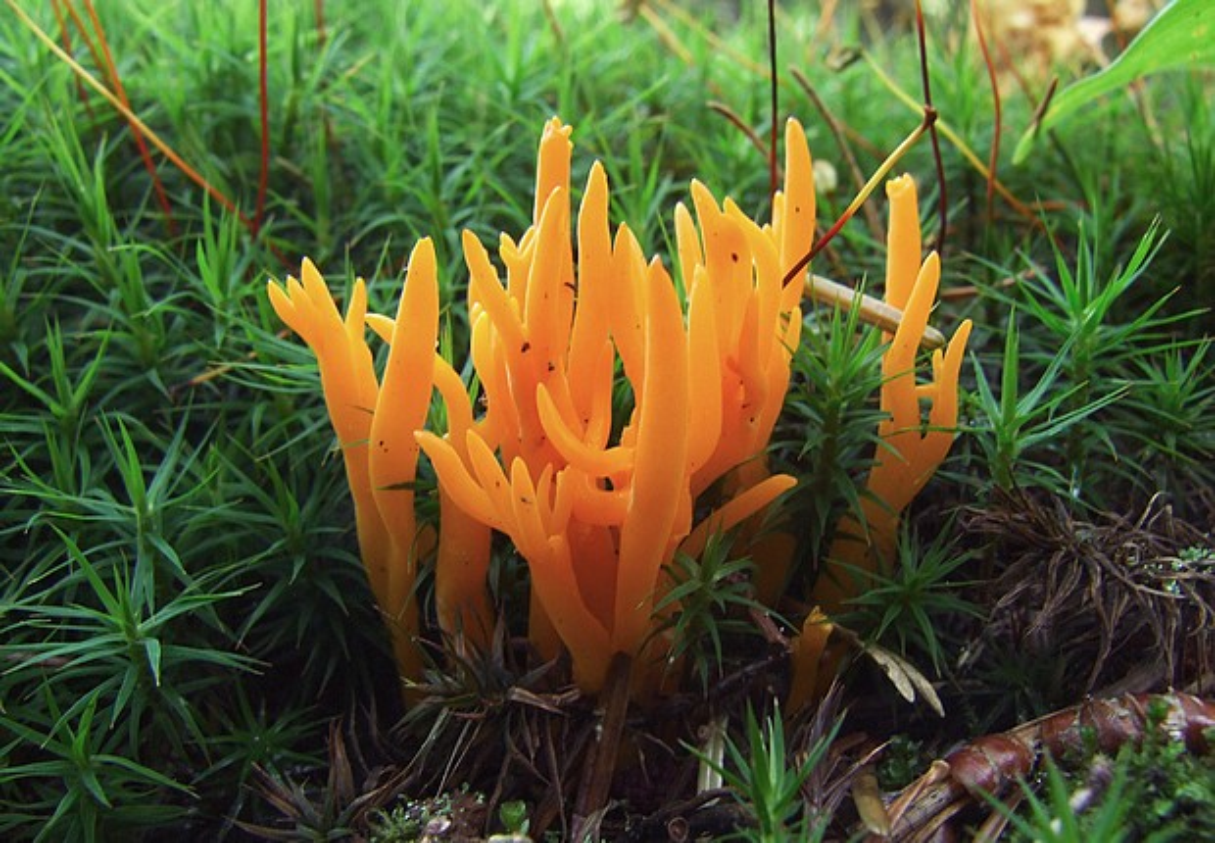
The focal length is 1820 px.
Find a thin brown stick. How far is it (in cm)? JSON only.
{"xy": [865, 193], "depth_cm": 18.4}
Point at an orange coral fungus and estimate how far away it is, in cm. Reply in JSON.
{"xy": [569, 408], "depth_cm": 17.4}
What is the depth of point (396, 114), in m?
0.25
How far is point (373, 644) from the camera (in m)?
0.20
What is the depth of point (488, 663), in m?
0.18
